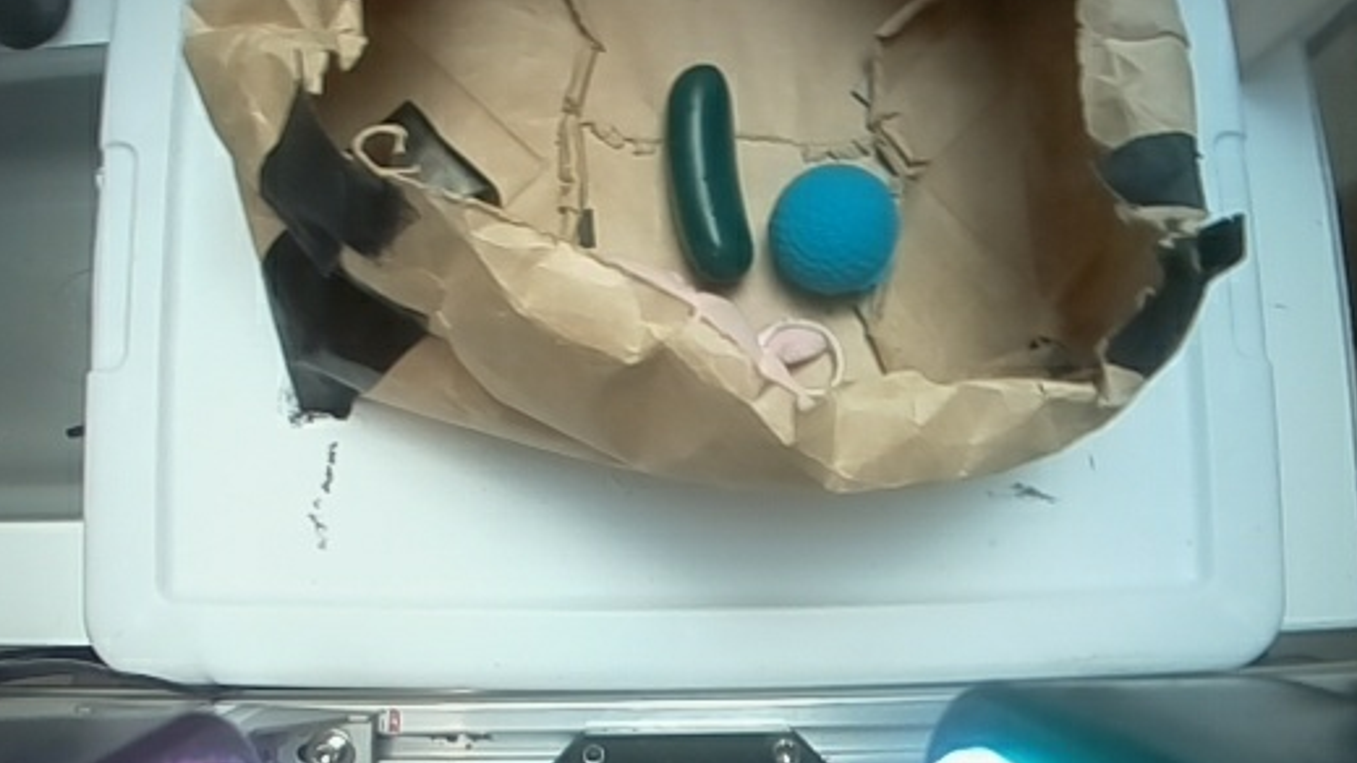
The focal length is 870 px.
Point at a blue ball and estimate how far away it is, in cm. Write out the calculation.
Position in the image: (835, 220)
Endpoints: (834, 165), (834, 296)
Apparent size = 296 - 165 = 131 px
Physical size ≈ 4.2 cm
Distance from the camera = focal length * physical size / apparent size = 870 * 4.2 / 131 = 27.9 cm
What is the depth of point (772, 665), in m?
0.288
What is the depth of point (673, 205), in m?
0.296
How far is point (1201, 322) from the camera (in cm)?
28.9
